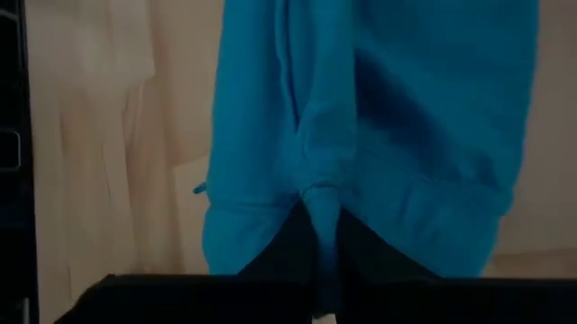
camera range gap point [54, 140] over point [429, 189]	6.1 in
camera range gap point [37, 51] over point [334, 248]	9.3 in
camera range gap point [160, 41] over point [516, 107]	4.2 in
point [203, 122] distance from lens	7.9 in
